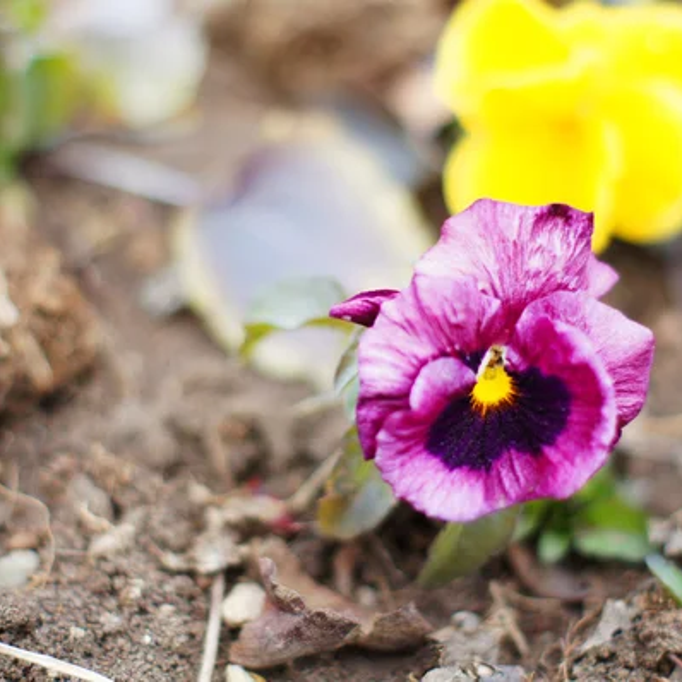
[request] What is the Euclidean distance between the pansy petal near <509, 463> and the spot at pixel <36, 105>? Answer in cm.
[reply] roughly 18cm
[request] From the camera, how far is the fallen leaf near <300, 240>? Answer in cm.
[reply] roughly 36cm
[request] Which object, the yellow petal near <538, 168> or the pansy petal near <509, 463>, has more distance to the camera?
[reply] the yellow petal
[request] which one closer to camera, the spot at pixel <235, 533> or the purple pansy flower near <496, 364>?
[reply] the purple pansy flower near <496, 364>
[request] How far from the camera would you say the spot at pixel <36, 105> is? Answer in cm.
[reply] roughly 36cm
